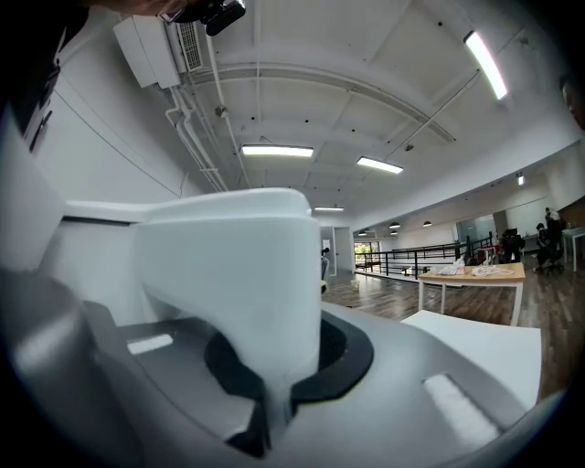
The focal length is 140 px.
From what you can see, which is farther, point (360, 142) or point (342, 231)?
point (342, 231)

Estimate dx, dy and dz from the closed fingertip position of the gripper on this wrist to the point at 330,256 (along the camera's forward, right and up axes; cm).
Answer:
(569.0, 148.9, -106.4)

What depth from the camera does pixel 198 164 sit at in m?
2.040

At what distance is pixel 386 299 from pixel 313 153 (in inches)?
149.79

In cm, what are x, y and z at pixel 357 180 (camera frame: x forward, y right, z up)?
(455.2, 221.5, 179.8)

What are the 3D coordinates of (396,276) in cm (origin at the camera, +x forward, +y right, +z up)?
(409.1, 351.5, -161.7)

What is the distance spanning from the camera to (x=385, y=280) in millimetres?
4130

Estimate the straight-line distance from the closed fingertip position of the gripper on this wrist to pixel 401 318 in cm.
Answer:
247.3

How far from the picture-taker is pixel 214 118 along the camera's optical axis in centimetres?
191.8

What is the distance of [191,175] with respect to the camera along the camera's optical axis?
2.322m

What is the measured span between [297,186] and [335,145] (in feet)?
8.032

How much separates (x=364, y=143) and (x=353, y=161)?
729 millimetres

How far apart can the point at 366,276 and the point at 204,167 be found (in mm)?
6301

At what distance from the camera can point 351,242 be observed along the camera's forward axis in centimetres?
577.9

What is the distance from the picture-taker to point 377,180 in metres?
4.357

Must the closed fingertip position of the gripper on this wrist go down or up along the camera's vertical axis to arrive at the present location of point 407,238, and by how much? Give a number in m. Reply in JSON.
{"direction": "down", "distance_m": 0.251}

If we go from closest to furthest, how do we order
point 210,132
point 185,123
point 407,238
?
point 185,123 → point 210,132 → point 407,238

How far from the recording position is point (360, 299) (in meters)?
2.678

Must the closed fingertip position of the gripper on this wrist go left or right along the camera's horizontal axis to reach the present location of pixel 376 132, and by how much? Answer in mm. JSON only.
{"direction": "right", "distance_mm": 1734}

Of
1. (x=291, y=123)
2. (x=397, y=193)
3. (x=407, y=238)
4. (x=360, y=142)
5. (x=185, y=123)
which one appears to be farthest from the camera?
(x=407, y=238)

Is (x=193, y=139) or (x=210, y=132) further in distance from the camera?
(x=210, y=132)

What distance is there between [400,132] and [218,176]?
4.025 meters

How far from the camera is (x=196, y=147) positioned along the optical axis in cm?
173.1

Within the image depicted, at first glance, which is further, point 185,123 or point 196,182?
point 196,182

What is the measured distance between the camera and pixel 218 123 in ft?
6.783

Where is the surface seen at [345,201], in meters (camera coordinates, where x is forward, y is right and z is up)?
(5.918, 2.194, 1.302)

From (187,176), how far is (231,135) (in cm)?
127.8
